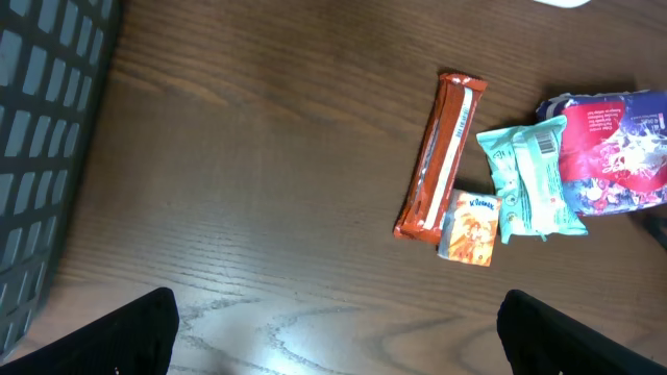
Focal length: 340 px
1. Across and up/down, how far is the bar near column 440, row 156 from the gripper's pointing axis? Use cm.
10.7 cm right, 5.1 cm down
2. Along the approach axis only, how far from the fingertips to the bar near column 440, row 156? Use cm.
25.5 cm
